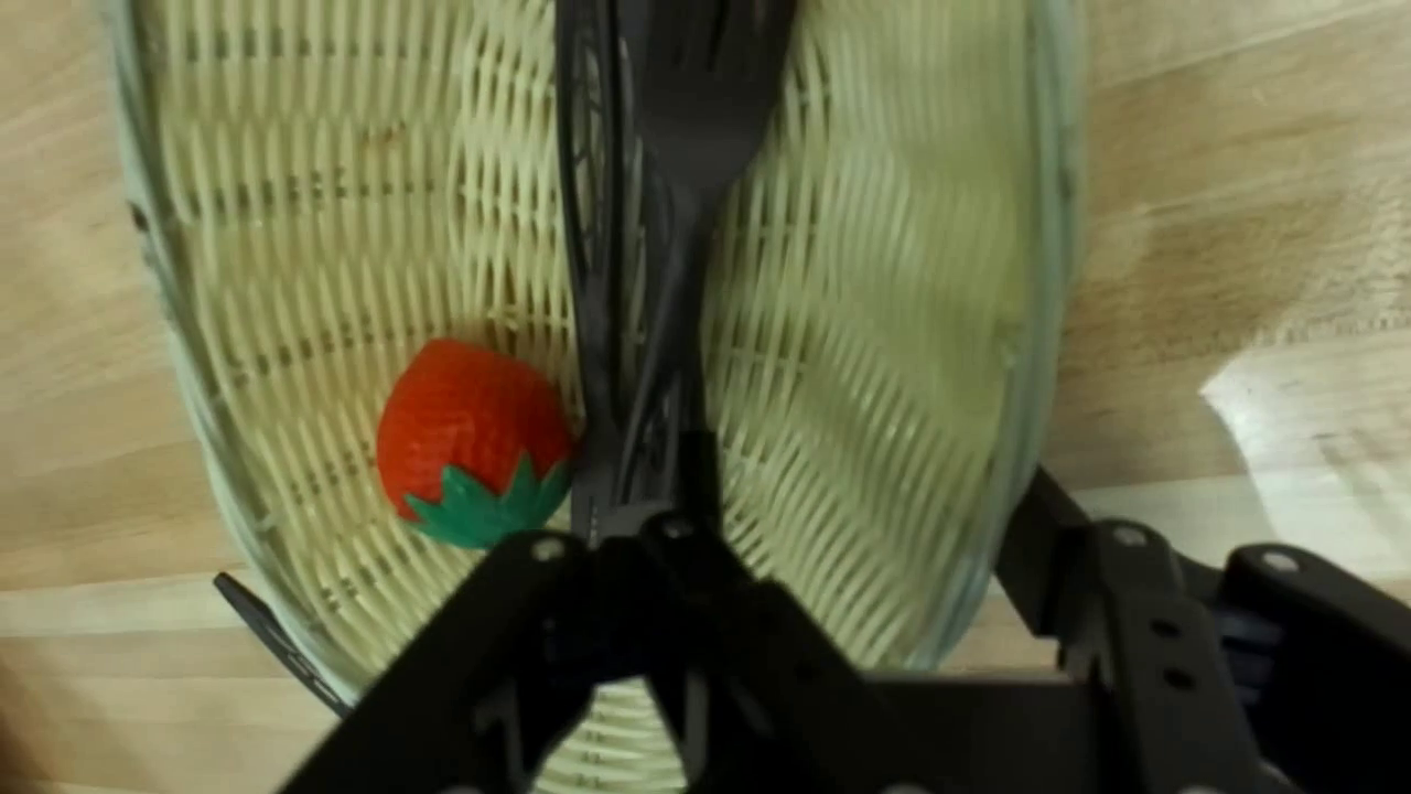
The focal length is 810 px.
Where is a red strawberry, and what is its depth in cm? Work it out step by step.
Position in the image: (472, 428)
Opposite edges: (381, 417), (567, 479)
Size in pixels = √((567 − 381)² + (479 − 417)²) = 196 px
True size ≈ 4.1 cm
Distance from the camera = focal length × true size ÷ size in pixels = 810 × 4.1 ÷ 196 = 16.9 cm
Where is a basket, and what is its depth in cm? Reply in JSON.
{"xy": [335, 125], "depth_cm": 16.9}
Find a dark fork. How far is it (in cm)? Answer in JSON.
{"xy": [718, 40], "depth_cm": 14.3}
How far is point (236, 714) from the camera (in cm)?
35.1
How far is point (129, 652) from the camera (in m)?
0.360
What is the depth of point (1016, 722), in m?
0.088
